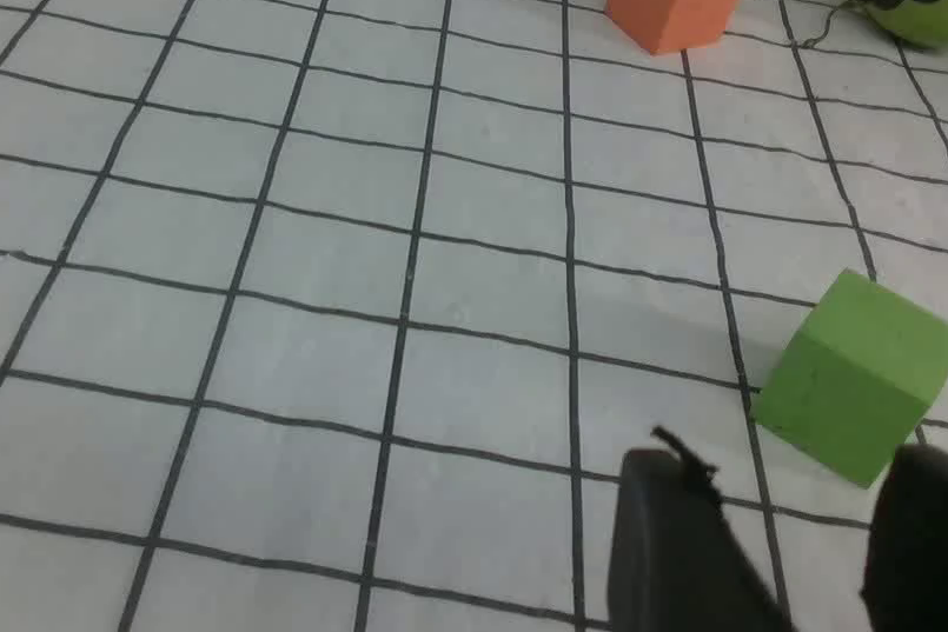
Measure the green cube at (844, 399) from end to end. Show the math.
Real size ≈ 4.7 cm
Endpoints: (810, 454), (906, 301)
Size in the image = √((906 - 810)² + (454 - 301)²) = 181 px
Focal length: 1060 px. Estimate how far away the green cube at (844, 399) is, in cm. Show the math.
Distance from the camera = focal length · real size / size in the image = 1060 · 4.7 / 181 = 27.5 cm
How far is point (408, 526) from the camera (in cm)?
24.7
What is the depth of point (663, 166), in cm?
36.9
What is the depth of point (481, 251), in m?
0.323
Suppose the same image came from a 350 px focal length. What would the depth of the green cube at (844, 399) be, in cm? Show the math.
Distance from the camera = focal length · real size / size in the image = 350 · 4.7 / 181 = 9.1 cm
